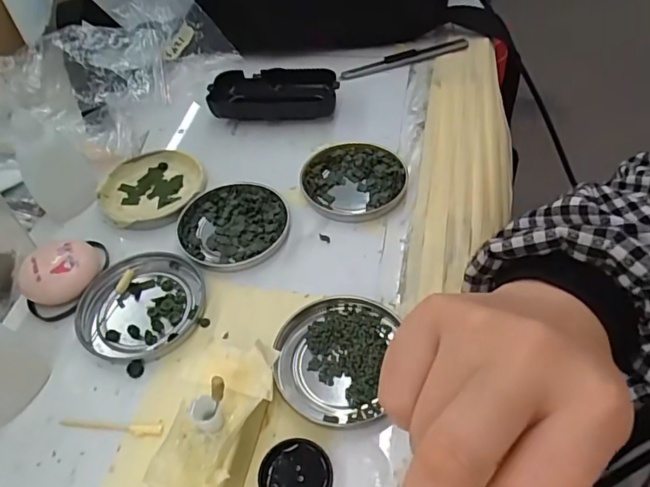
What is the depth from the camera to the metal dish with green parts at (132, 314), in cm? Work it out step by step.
Opposite edges: (76, 307), (205, 307)
Physical span across the view: about 8.2 cm
Apparent span = 205 - 76 = 129 px
Focal length: about 510 px
Distance = focal length * physical span / apparent span = 510 * 8.2 / 129 = 32.4 cm
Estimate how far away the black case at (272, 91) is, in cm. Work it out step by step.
Opposite edges: (206, 95), (336, 95)
Physical span across the view: about 11.5 cm
Apparent span = 336 - 206 = 130 px
Distance = focal length * physical span / apparent span = 510 * 11.5 / 130 = 45.1 cm
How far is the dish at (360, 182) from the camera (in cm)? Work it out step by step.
Opposite edges: (299, 181), (407, 181)
Physical span across the view: about 8.2 cm
Apparent span = 407 - 299 = 108 px
Distance = focal length * physical span / apparent span = 510 * 8.2 / 108 = 38.7 cm
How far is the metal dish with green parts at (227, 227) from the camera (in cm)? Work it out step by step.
Opposite edges: (177, 227), (289, 227)
Physical span across the view: about 8.1 cm
Apparent span = 289 - 177 = 112 px
Distance = focal length * physical span / apparent span = 510 * 8.1 / 112 = 36.9 cm
